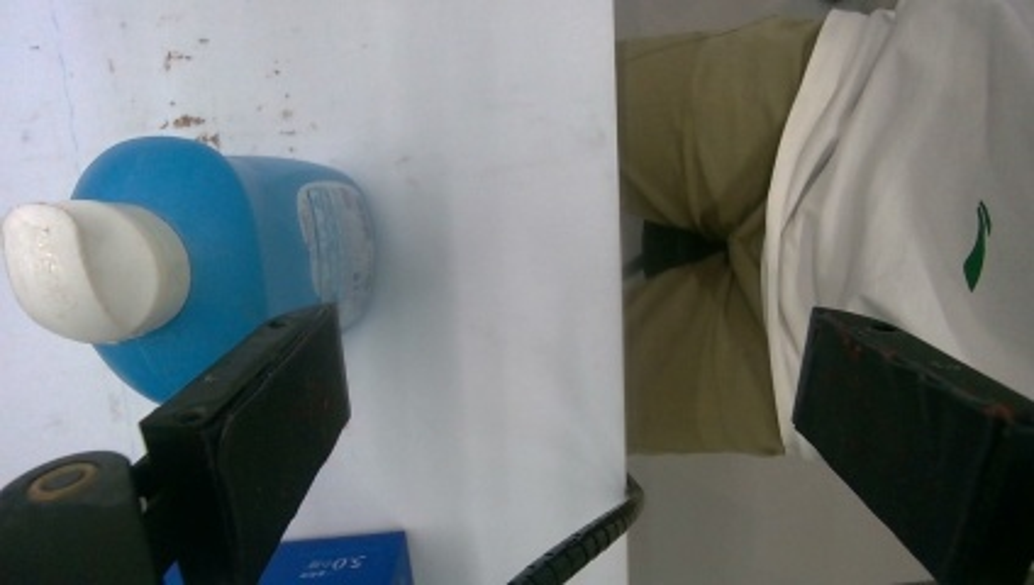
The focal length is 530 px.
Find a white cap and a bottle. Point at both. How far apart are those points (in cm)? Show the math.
White cap: pixel (89, 271), depth ≈ 10.2 cm
Bottle: pixel (230, 244), depth ≈ 13.0 cm
Gap across the image ≈ 1.4 cm
Depth gap = 13.0 − 10.2 = 2.8 cm
Straight-line distance = √(gap across the image² + depth gap²) = √(1.4² + 2.8²) = 3.1 cm
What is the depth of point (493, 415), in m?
0.298
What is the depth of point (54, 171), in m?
0.278
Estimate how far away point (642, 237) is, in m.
0.466
